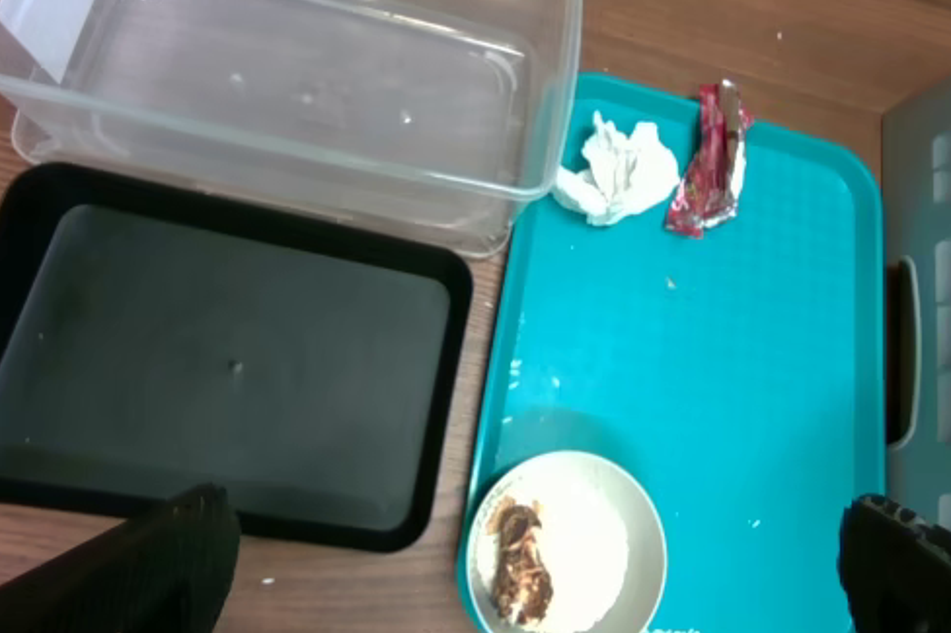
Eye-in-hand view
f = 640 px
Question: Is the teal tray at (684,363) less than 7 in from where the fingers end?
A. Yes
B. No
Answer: B

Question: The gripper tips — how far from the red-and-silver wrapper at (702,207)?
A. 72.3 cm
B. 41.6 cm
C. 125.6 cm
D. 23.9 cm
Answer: B

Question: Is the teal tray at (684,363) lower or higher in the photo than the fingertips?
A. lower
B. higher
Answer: B

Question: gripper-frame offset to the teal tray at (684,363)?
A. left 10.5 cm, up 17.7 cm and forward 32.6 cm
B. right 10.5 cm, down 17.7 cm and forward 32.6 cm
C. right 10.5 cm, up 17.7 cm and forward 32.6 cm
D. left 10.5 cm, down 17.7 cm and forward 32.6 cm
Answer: B

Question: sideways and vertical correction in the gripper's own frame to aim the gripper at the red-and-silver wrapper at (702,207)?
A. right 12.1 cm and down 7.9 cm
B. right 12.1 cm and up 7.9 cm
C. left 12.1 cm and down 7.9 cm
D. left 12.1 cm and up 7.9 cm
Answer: A

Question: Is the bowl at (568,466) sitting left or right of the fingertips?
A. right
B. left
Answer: A

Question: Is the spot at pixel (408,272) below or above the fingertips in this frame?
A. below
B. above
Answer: B

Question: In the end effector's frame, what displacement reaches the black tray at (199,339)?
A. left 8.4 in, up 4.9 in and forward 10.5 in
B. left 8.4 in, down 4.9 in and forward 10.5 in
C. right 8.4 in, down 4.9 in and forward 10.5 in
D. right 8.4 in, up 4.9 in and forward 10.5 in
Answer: B

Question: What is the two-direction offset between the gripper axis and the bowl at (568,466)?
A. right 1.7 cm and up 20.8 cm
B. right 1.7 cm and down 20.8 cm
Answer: B

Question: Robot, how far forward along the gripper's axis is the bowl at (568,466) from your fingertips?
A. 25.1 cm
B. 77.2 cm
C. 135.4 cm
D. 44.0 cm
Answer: A

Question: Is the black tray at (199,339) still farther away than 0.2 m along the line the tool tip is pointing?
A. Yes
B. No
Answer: A

